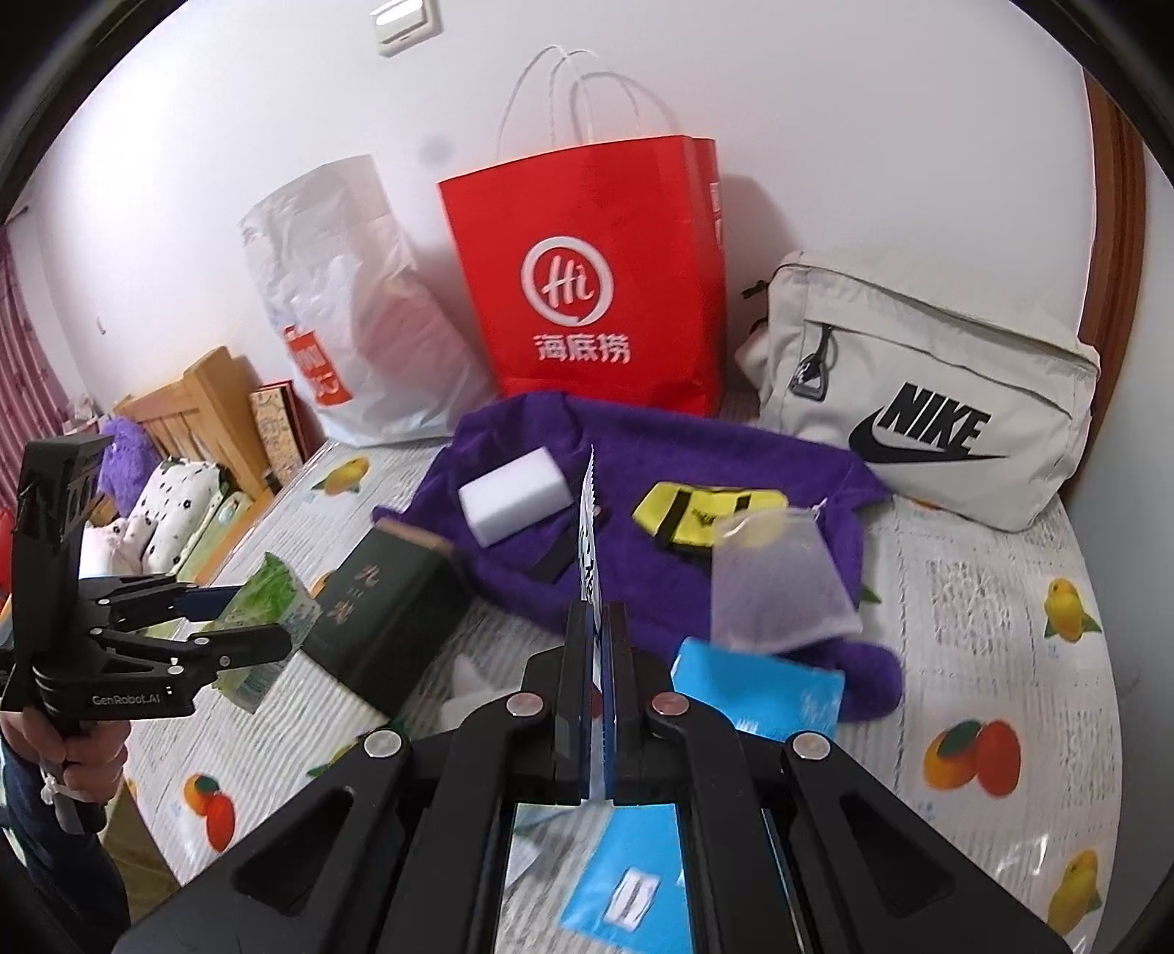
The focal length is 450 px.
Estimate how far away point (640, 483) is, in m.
0.385
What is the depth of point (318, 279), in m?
0.335
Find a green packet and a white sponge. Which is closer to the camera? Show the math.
Green packet: pixel (275, 594), depth ≈ 17.9 cm
White sponge: pixel (523, 492), depth ≈ 34.5 cm
Comparison: 17.9 < 34.5
Answer: green packet
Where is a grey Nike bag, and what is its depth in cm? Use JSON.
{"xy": [960, 392], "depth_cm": 25.7}
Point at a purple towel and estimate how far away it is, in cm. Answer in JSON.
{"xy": [642, 445], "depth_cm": 41.8}
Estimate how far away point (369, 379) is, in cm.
40.2
